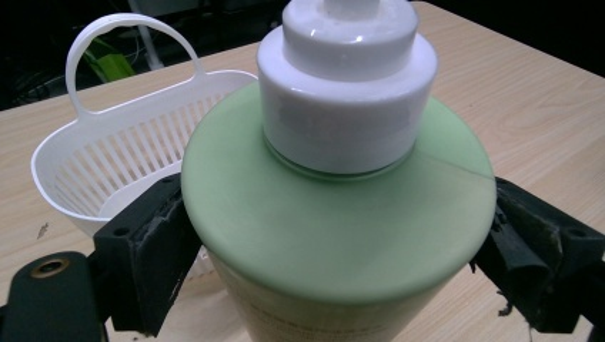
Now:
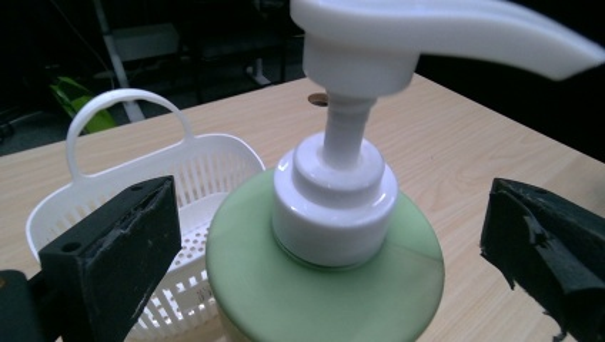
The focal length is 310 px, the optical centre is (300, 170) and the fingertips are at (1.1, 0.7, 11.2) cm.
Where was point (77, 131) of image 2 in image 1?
[76, 60]
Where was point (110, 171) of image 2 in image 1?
[117, 108]
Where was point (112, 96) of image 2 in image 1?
[110, 20]
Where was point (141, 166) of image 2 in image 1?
[150, 104]
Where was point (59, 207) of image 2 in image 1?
[66, 145]
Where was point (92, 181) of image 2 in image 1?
[98, 119]
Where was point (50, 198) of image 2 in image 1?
[55, 135]
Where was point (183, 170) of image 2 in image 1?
[195, 112]
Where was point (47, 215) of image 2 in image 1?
[54, 153]
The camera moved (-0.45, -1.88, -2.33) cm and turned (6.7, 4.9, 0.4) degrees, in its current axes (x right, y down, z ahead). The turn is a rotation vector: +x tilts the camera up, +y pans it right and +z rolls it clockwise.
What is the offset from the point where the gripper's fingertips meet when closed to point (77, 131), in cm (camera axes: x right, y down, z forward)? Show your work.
Same point in image 1: (76, 60)
Lens distortion: small
Corrected for the turn = (76, 60) rotated by (-6.7, -4.9, -0.4) degrees = (41, 95)
Disparity in x = 41 - 77 = -36 px
Pixels from centre = 41 - 300 = -259 px
Depth = (focal length × move right - pixels from centre × move ahead) / disparity = (310 × (-0.45) - (-259) × (-2.33)) / (-36) = (-139.5 - 603.47) / (-36) = -742.97 / (-36) = 20.6 cm
Right of the camera ≈ -15.0 cm
Down from the camera ≈ -2.6 cm
Offset = (right, down, depth) - fingertips = (-15.0, -2.6, 20.6) - (1.1, 0.7, 11.2) = (-16.1, -3.3, 9.4) cm
Between the fingers? no
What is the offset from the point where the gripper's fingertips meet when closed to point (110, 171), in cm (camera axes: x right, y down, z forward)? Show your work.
Same point in image 1: (117, 108)
Lens distortion: small
Corrected for the turn = (117, 108) rotated by (-6.7, -4.9, -0.4) degrees = (82, 144)
Disparity in x = 82 - 110 = -28 px
Pixels from centre = 82 - 300 = -218 px
Depth = (focal length × move right - pixels from centre × move ahead) / disparity = (310 × (-0.45) - (-218) × (-2.33)) / (-28) = (-139.5 - 507.94) / (-28) = -647.44 / (-28) = 23.1 cm
Right of the camera = (x - centre x) × depth / focal length = (110 - 300) × 23.1 / 310 = -14.2 cm
Down from the camera = (y - centre y) × depth / focal length = (171 - 170) × 23.1 / 310 = 0.1 cm
Offset = (right, down, depth) - fingertips = (-14.2, 0.1, 23.1) - (1.1, 0.7, 11.2) = (-15.3, -0.6, 11.9) cm
Between the fingers? no
